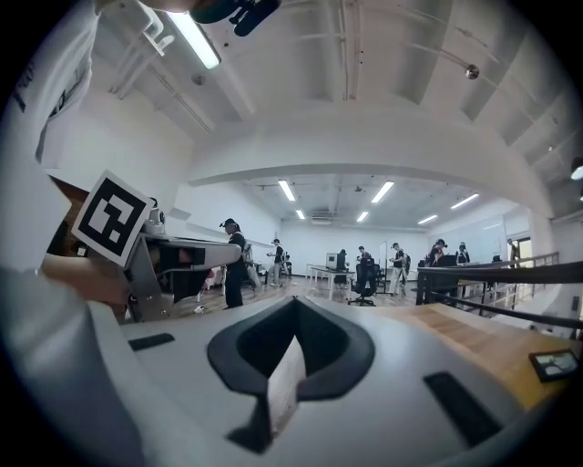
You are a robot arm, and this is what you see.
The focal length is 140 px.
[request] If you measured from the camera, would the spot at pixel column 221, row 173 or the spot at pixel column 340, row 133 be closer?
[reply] spot at pixel column 340, row 133
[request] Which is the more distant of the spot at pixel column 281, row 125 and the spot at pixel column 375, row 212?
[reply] spot at pixel column 375, row 212
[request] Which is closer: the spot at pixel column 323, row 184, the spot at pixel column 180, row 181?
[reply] spot at pixel column 180, row 181
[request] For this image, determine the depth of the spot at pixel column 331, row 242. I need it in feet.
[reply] 17.5
